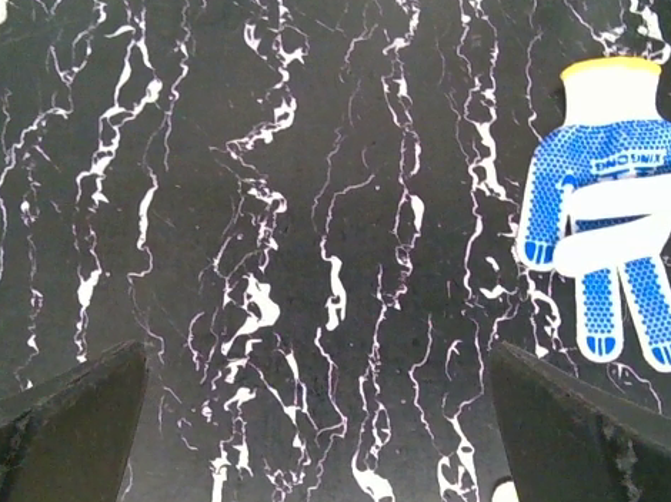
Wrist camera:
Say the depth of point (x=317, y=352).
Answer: Approximately 0.378 m.
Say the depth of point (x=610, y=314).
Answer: Approximately 0.377 m.
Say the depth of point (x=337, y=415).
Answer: Approximately 0.365 m.
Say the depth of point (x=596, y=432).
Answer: Approximately 0.091 m.
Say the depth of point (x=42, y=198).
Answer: Approximately 0.417 m.
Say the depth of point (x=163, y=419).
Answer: Approximately 0.366 m.
